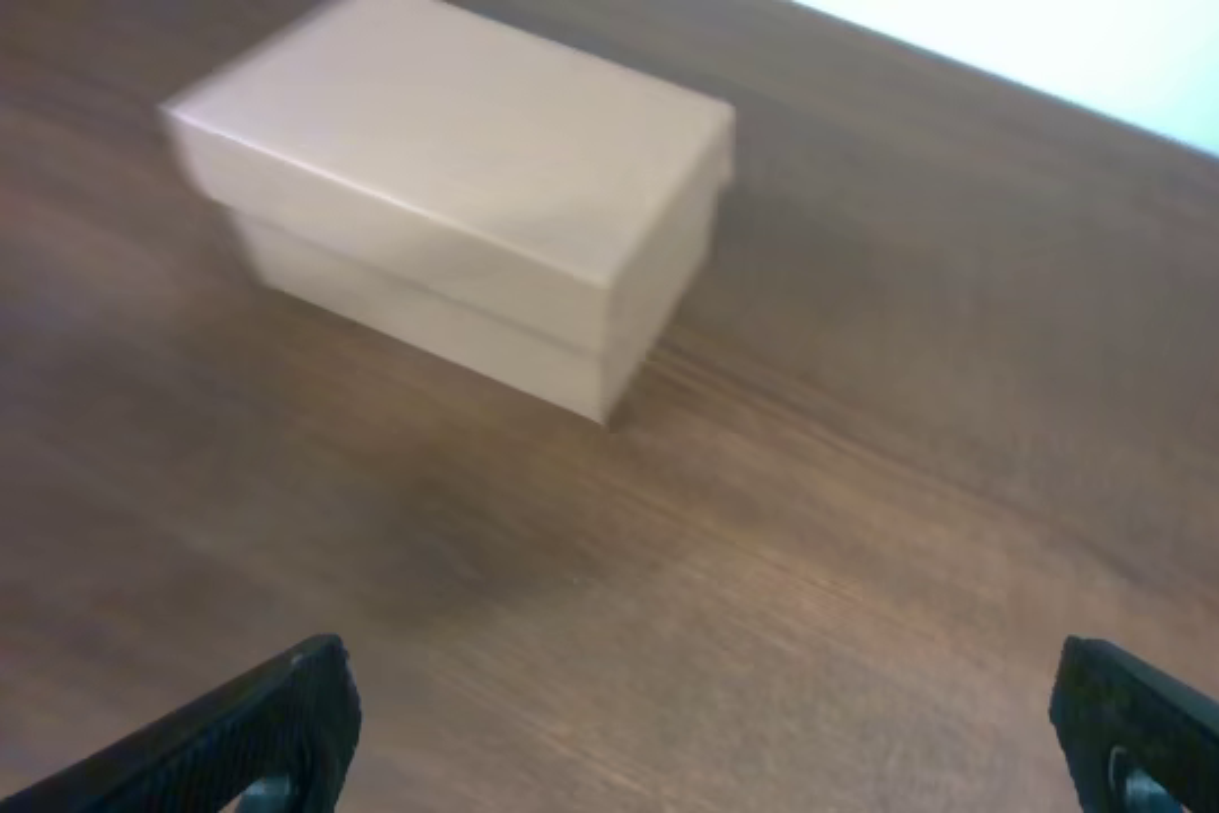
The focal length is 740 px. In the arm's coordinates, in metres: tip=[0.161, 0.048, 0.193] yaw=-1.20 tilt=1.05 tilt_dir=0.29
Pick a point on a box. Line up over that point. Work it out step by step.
Box: pixel (470, 179)
Spot straight below the gripper: below the image
Offset right in the image ≈ -0.085 m
Offset up in the image ≈ 0.217 m
Image right, in the arm's axes = (cos(yaw), sin(yaw)) = (cos(-1.20), sin(-1.20)) = (0.362, -0.932)
Image up, in the arm's axes = (-sin(yaw), cos(yaw)) = (0.932, 0.362)
Move = offset right · image right + offset up · image up = -0.085 · (0.362, -0.932) + 0.217 · (0.932, 0.362) = (0.171, 0.158) m
New position = tip + move = (0.161, 0.048) + (0.171, 0.158) = (0.332, 0.206) m
Distance to move = √(0.171² + 0.158²) = 0.233 m
Lined up before the move (within 0.02 m)? 0.233 ≥ 0.02, so no
